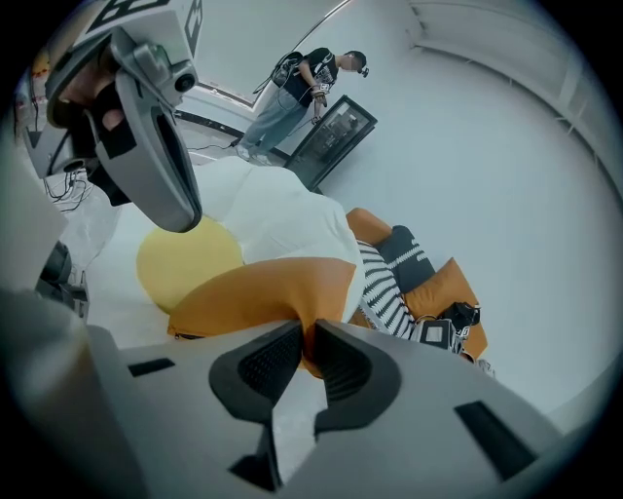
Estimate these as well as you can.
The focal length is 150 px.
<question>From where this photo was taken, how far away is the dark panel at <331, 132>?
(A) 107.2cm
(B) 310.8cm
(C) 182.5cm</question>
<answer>A</answer>
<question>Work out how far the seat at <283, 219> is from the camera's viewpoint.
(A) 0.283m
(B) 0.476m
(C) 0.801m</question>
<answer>B</answer>
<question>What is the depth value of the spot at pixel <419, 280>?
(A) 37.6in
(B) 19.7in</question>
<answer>A</answer>
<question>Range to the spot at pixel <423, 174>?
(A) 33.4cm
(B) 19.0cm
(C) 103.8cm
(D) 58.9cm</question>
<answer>C</answer>
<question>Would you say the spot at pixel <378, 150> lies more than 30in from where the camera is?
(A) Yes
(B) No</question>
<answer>A</answer>
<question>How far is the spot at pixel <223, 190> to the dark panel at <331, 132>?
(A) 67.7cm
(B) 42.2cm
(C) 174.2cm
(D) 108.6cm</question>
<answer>D</answer>
